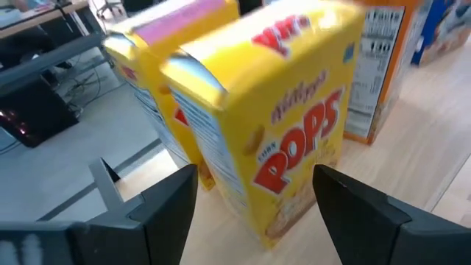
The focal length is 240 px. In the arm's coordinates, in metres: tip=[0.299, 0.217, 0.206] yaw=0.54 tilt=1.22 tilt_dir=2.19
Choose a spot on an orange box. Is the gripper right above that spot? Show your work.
Orange box: pixel (396, 17)
Going straight down, the gripper lands at: (259, 176)
Error right in the picture ~ 0.083 m
Error up in the picture ~ 0.062 m
Picture right, in the arm's axes = (cos(yaw), sin(yaw)) = (cos(0.54), sin(0.54)) = (0.858, 0.514)
Picture up, in the arm's axes = (-sin(yaw), cos(yaw)) = (-0.514, 0.858)
Move = error right * picture right + error up * picture up = 0.083 * (0.858, 0.514) + 0.062 * (-0.514, 0.858) = (0.039, 0.096) m
New position = tip + move = (0.299, 0.217) + (0.039, 0.096) = (0.338, 0.313) m
Distance to move = sqrt(0.039**2 + 0.096**2) = 0.104 m
Lined up (within 0.02 m)? 0.104 >= 0.02, so no
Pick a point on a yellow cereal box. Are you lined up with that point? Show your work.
Yellow cereal box: pixel (260, 76)
Going straight down, the gripper lands at: (259, 176)
Error right in the picture ~ 0.009 m
Error up in the picture ~ -0.002 m
Picture right, in the arm's axes = (cos(yaw), sin(yaw)) = (cos(0.54), sin(0.54)) = (0.858, 0.514)
Picture up, in the arm's axes = (-sin(yaw), cos(yaw)) = (-0.514, 0.858)
Move = error right * picture right + error up * picture up = 0.009 * (0.858, 0.514) + (-0.002) * (-0.514, 0.858) = (0.009, 0.003) m
New position = tip + move = (0.299, 0.217) + (0.009, 0.003) = (0.308, 0.220) m
Distance to move = sqrt(0.009**2 + 0.003**2) = 0.009 m
Lined up (within 0.02 m)? 0.009 < 0.02, so yes
